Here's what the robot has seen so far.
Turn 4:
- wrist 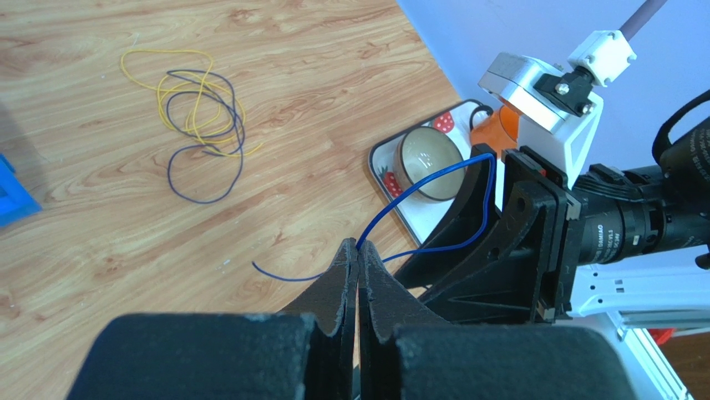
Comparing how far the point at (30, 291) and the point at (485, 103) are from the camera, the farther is the point at (485, 103).
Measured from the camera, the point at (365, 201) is 58.2 centimeters away.
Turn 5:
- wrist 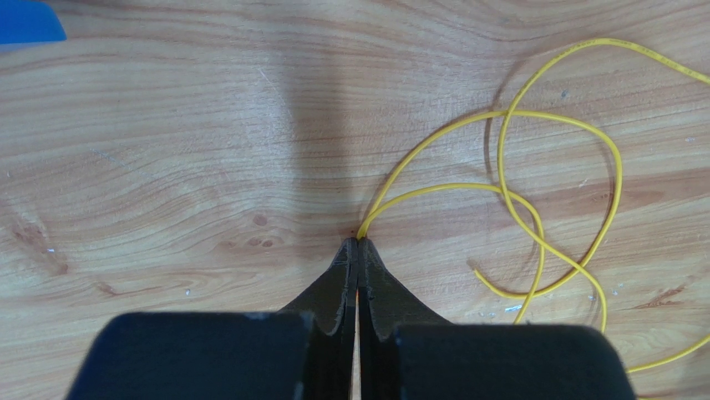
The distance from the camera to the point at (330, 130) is 13.0 centimeters.
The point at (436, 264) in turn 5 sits 15.9 centimeters from the camera.
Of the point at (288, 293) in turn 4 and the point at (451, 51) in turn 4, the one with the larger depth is the point at (451, 51) in turn 4.
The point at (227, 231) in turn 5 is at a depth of 14.7 centimeters.
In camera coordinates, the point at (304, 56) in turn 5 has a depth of 11.8 centimeters.
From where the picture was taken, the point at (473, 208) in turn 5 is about 14.7 centimeters away.
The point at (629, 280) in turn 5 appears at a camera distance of 16.8 centimeters.
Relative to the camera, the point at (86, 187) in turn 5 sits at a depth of 13.5 centimeters.
